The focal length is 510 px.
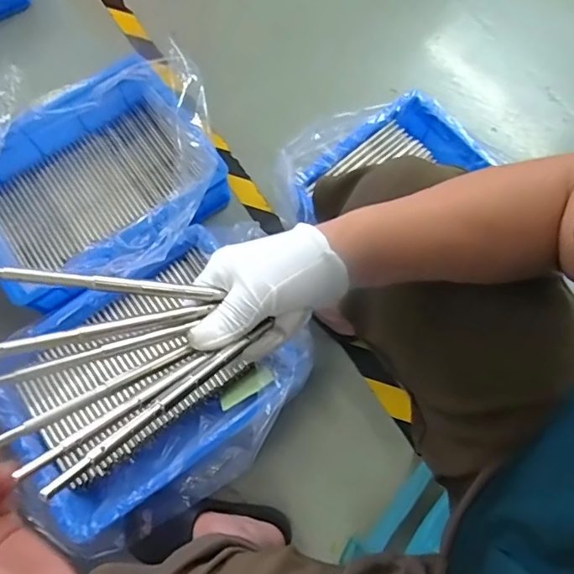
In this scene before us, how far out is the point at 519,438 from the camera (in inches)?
17.24

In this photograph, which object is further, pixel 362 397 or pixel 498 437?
pixel 362 397

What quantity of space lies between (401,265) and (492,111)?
2.675ft

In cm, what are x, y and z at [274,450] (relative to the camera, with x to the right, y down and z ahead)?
(-2.0, 26.8, 83.5)

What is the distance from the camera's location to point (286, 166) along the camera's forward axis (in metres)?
0.853

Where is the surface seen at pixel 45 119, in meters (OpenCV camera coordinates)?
(-0.434, -0.301, 0.914)

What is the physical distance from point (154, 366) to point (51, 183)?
786mm

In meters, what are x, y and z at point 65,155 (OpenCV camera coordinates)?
(-0.429, -0.255, 0.987)

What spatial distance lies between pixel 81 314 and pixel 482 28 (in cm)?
99.4

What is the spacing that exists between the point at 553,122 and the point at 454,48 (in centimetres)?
26.8

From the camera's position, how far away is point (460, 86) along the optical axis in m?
1.028

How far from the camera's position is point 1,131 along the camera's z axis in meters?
0.880

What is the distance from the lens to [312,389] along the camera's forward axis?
2.782 feet

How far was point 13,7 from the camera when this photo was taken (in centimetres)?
110.3

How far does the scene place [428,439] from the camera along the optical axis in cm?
50.4

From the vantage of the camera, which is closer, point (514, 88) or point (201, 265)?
point (201, 265)

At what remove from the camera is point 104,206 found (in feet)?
3.146

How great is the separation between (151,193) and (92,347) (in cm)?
71.4

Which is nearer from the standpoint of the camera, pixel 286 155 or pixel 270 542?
pixel 270 542

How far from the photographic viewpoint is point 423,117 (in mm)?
913

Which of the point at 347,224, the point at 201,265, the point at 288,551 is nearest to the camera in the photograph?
the point at 347,224

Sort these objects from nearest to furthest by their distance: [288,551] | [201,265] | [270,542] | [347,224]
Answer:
[347,224], [288,551], [270,542], [201,265]

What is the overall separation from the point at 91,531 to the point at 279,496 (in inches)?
11.09
